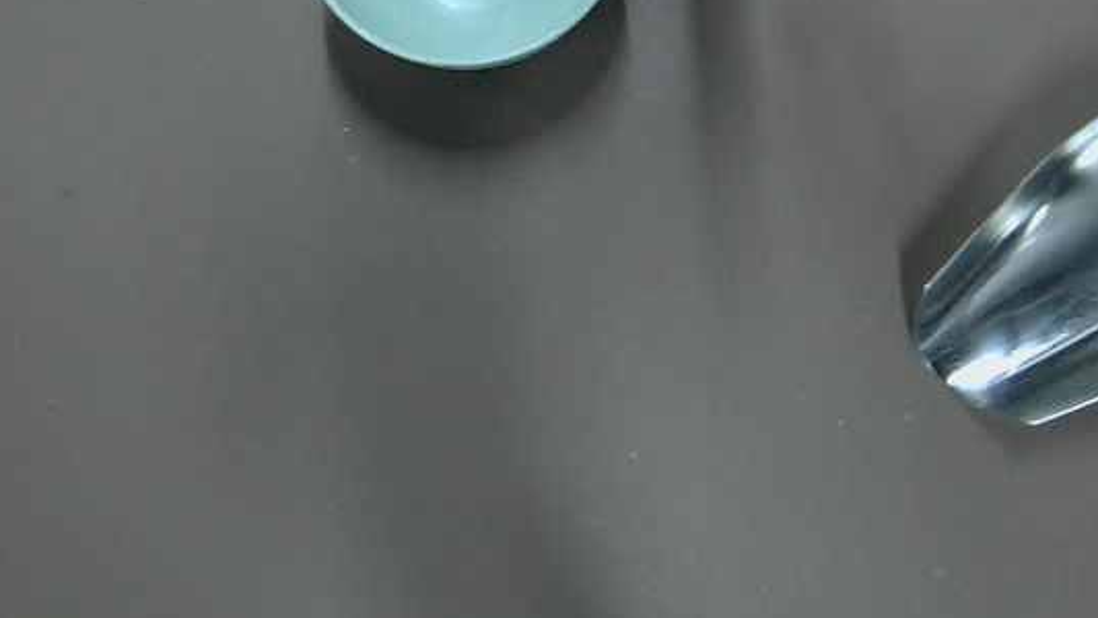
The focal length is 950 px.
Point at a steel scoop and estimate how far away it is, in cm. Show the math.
Pixel: (1041, 320)
Edges: (1040, 163), (1040, 423)
Size in the image = 423 - 163 = 260 px
Actual size ≈ 10.4 cm
Depth = focal length · actual size / size in the image = 950 · 10.4 / 260 = 38.0 cm
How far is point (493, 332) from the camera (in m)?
0.414
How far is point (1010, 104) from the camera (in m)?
0.406
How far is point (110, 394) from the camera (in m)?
0.424
